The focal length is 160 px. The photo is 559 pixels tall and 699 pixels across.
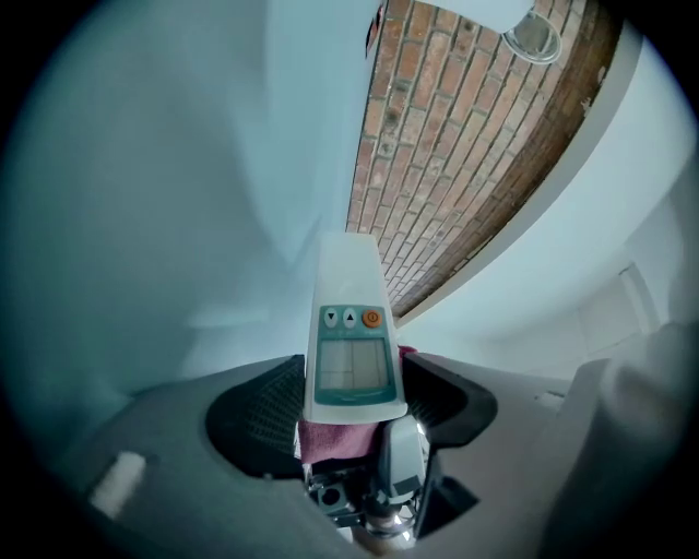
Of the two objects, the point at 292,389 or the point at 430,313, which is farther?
the point at 430,313

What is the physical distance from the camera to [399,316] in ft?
5.200

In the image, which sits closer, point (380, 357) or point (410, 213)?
point (380, 357)

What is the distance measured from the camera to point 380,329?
94 mm

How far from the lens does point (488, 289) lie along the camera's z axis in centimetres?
78.0

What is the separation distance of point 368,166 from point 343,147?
0.284 metres

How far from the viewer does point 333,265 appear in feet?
0.368

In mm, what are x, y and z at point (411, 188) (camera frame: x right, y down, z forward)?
(210, -315, 535)

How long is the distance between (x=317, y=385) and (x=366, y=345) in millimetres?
34

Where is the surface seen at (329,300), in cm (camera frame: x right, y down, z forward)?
(-1.5, 1.6, 10.1)

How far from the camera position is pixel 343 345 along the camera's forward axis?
0.088 m

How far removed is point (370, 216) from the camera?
0.669 meters

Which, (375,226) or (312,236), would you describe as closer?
(312,236)

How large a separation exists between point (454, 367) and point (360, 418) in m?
0.052

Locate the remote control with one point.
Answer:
[350,337]

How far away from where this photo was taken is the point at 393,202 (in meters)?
0.597

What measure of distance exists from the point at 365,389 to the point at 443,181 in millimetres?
647

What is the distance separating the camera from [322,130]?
13.3cm
